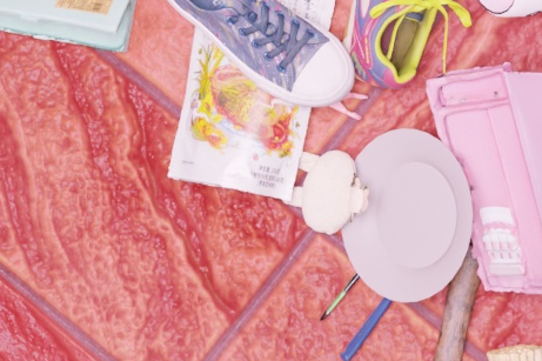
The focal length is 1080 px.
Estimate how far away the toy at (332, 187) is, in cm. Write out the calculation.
Endpoints: (328, 151), (328, 234)
Actual size ≈ 8.6 cm
Size in pixels = 234 - 151 = 83 px
Depth = focal length · actual size / size in pixels = 1080 · 8.6 / 83 = 111.9 cm
